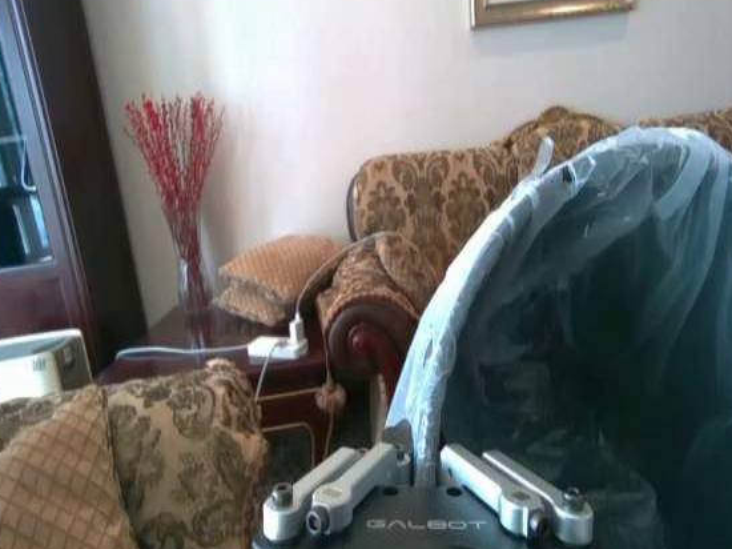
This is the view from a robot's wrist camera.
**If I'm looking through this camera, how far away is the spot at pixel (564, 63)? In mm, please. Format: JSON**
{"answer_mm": 2096}

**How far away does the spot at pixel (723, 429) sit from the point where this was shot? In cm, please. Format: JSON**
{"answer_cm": 22.9}

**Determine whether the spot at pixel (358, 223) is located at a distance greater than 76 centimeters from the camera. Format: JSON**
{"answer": true}

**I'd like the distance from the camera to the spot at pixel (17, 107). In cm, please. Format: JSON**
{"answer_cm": 169.5}

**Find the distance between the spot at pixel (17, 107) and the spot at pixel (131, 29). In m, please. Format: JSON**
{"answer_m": 0.573}

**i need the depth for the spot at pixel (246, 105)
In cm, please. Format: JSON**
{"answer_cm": 212.3}

